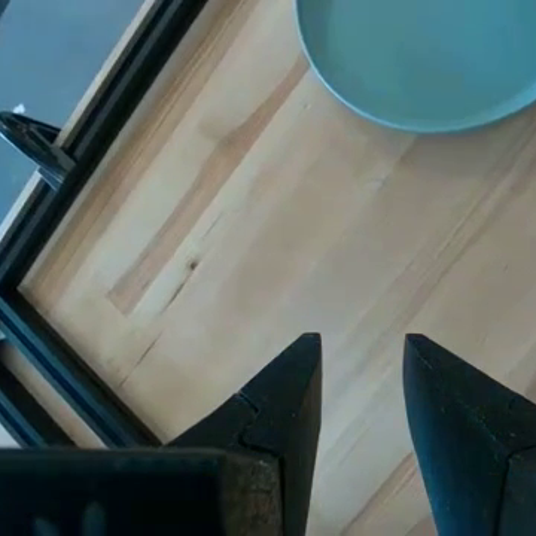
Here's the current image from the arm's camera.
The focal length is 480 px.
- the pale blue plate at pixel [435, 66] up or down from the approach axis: up
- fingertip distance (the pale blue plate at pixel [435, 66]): 0.250 meters
